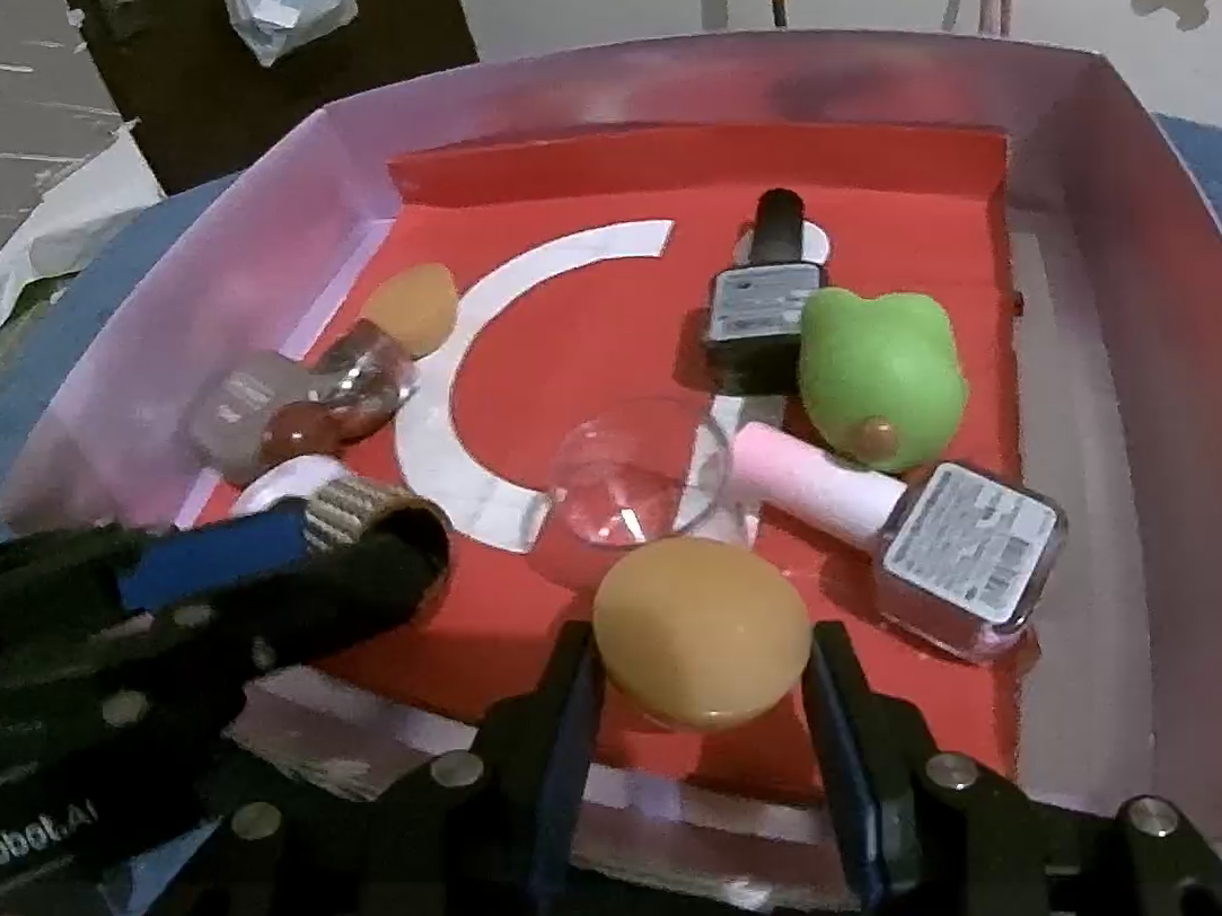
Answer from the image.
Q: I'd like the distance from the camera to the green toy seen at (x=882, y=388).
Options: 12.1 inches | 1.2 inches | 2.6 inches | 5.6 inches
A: 5.6 inches
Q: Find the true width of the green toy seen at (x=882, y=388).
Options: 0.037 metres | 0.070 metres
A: 0.037 metres
